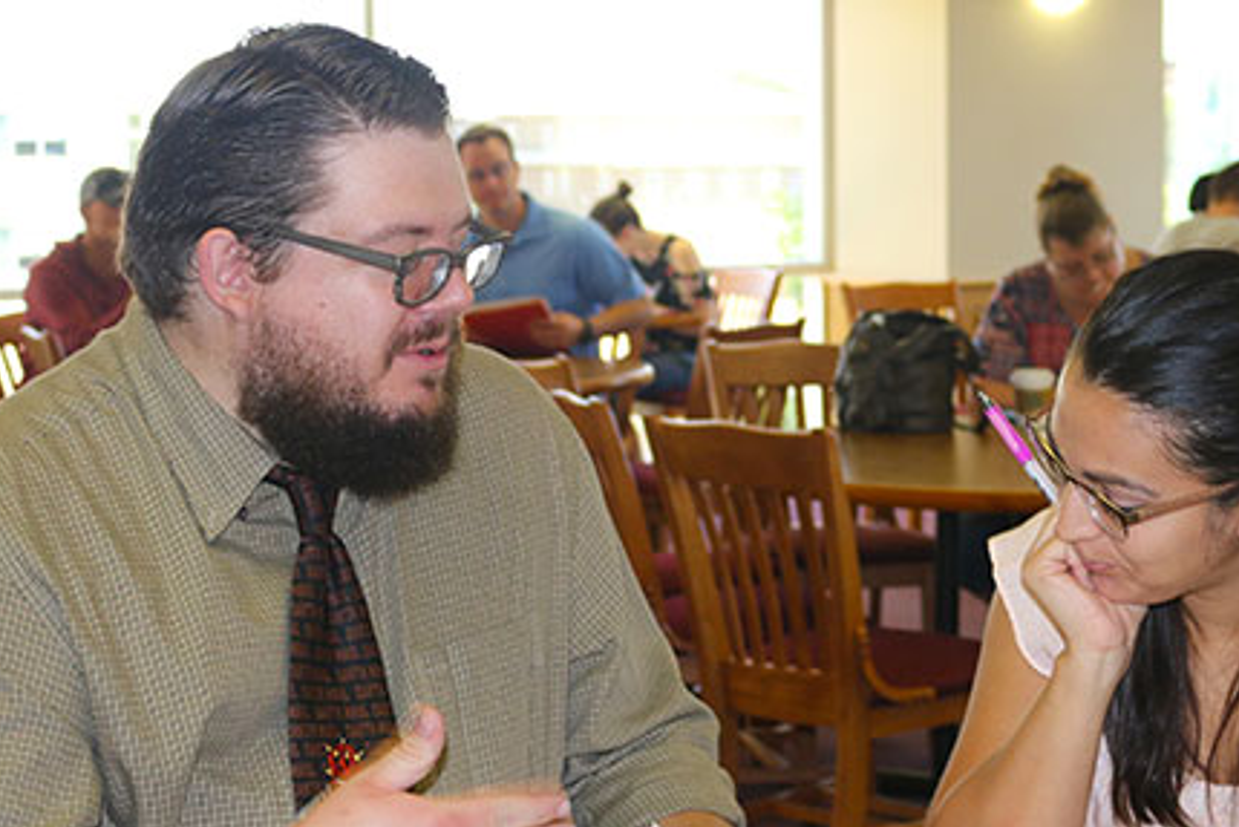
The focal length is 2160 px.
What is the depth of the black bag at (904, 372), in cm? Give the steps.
Opposite edges: (836, 369), (975, 369)
Physical size ≈ 30.3 cm
Size in pixels = 975 − 836 = 139 px
Depth = focal length × physical size / size in pixels = 2160 × 30.3 / 139 = 470.8 cm
